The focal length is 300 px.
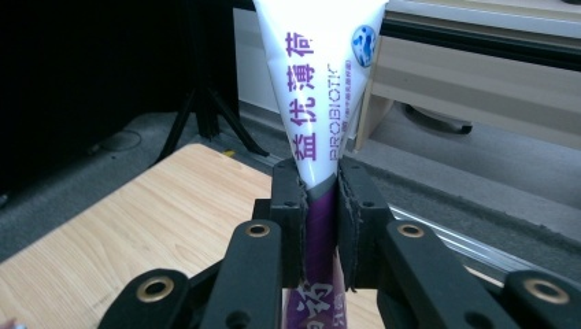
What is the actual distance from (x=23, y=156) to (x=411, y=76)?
5.298 ft

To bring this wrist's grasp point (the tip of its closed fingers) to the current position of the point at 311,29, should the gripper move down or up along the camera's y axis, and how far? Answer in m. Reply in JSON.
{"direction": "up", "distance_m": 0.041}

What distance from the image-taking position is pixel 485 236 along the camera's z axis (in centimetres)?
112.5

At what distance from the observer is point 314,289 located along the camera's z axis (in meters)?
0.094

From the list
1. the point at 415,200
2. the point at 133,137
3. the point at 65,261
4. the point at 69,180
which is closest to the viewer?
the point at 65,261

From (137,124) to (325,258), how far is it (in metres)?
1.898

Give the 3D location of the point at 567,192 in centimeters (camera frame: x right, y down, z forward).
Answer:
(121.2, 12.4, 129.0)

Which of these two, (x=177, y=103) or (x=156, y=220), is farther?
(x=177, y=103)

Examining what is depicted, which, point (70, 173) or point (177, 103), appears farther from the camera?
point (177, 103)

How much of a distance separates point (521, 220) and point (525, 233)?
0.233ft

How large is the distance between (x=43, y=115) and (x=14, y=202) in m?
0.415

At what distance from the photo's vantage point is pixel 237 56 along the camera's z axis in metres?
1.578

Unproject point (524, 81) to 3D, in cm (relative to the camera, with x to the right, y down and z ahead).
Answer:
(79.4, -28.0, 100.1)

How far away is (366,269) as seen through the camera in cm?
7.4

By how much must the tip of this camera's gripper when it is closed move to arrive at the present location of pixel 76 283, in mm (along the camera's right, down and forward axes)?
(-268, 137, 245)

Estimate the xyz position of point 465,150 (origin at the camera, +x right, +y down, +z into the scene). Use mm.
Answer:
(899, -72, 1521)

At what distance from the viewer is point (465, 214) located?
120.3 centimetres

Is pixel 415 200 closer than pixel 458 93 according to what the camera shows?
No

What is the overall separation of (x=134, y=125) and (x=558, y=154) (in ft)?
7.481

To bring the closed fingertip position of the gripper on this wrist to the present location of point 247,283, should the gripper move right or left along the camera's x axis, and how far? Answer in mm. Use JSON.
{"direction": "left", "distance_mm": 16}

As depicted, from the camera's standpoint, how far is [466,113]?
115.1 cm

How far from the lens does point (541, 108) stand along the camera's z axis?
101.1 cm

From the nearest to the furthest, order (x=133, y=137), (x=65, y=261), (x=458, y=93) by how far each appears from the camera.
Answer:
(x=65, y=261), (x=458, y=93), (x=133, y=137)

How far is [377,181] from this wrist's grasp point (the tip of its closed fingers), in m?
1.297

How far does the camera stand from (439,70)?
1.128 metres

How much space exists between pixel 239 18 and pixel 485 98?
1129 mm

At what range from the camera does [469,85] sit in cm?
109.8
